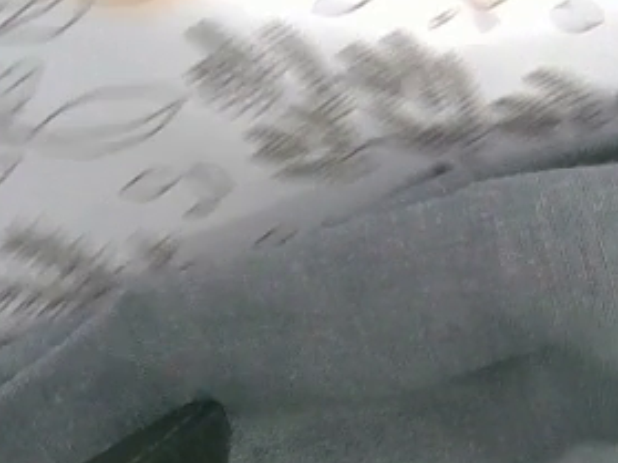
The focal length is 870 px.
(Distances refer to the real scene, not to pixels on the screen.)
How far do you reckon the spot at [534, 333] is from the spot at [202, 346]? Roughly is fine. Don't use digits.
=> Fifty-one millimetres
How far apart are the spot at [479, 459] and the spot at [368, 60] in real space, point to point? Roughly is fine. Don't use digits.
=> Sixty-eight millimetres
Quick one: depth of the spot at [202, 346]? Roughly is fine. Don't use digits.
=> One hundred thirty-five millimetres
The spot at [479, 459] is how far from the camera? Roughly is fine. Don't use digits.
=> One hundred forty-four millimetres
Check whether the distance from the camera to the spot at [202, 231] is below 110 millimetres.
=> Nope
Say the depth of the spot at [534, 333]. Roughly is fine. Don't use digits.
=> One hundred thirty-two millimetres
